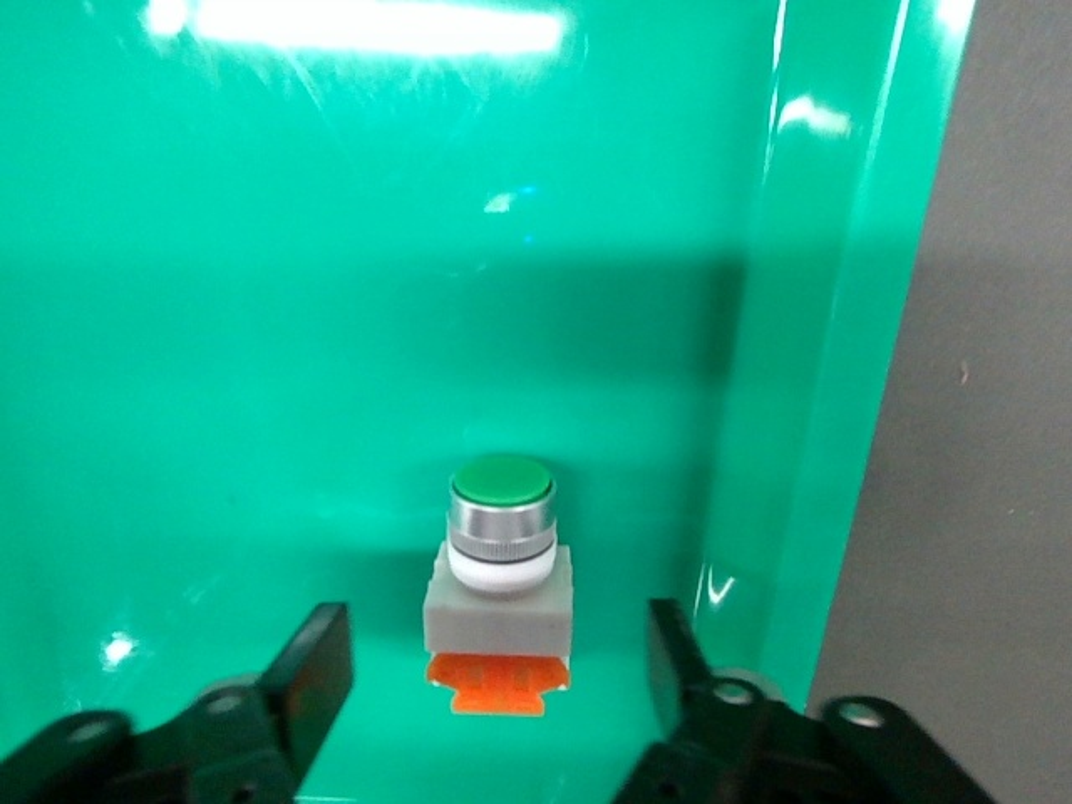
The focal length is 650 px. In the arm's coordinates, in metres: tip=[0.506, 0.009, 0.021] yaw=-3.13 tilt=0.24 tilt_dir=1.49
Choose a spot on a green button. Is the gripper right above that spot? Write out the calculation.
Green button: pixel (498, 570)
Going straight down, the gripper lands at: (500, 654)
Offset right in the picture ≈ 0.000 m
Offset up in the picture ≈ 0.026 m
Picture right, in the arm's axes = (cos(yaw), sin(yaw)) = (cos(-3.13), sin(-3.13)) = (-1.000, -0.012)
Picture up, in the arm's axes = (-sin(yaw), cos(yaw)) = (0.012, -1.000)
Move = offset right × picture right + offset up × picture up = 0.000 × (-1.000, -0.012) + 0.026 × (0.012, -1.000) = (0.000, -0.026) m
New position = tip + move = (0.506, 0.009) + (0.000, -0.026) = (0.506, -0.017) m
Length of the move = √(0.000² + (-0.026)²) = 0.026 m
Lined up (within 0.02 m)? 0.026 ≥ 0.02, so no
